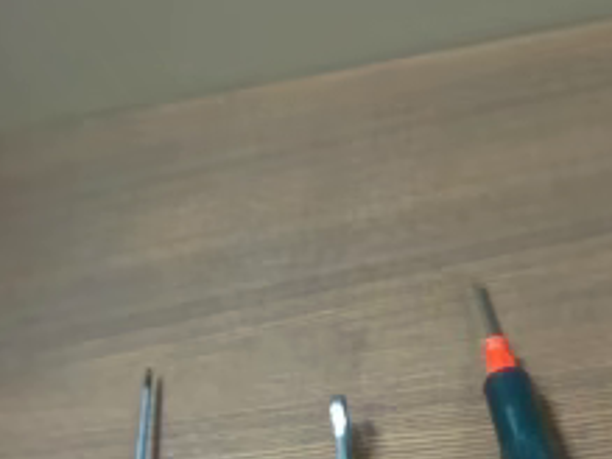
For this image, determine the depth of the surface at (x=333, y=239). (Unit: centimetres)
Approx. 45 centimetres
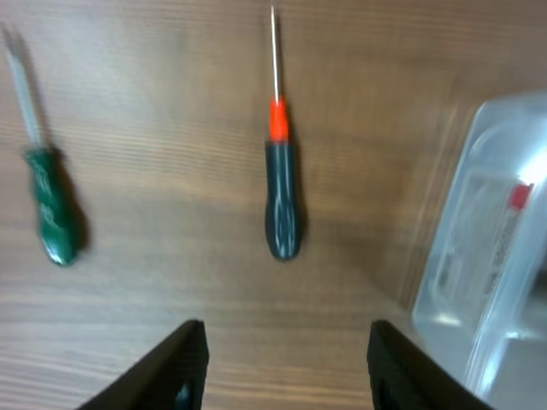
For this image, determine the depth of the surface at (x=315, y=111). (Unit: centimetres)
Approx. 23 centimetres
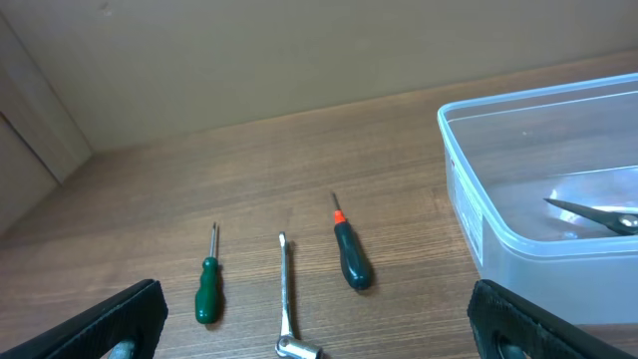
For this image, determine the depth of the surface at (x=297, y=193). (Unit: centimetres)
Approx. 41 centimetres
